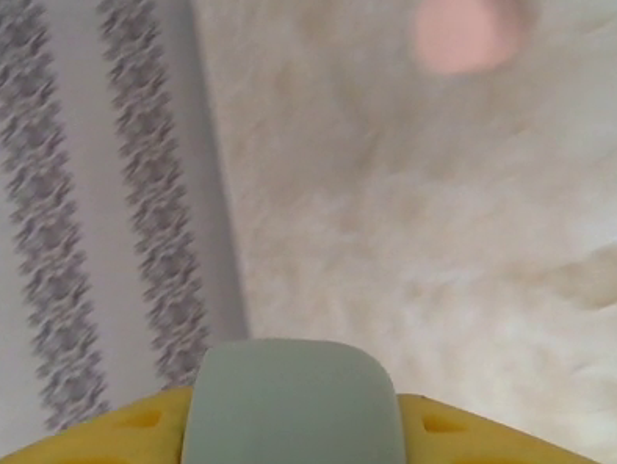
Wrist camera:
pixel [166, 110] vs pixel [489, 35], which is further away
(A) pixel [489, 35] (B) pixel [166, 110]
B
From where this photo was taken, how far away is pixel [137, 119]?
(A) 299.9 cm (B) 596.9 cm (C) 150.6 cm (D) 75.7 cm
D
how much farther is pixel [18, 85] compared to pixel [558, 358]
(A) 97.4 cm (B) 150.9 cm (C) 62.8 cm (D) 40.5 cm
D
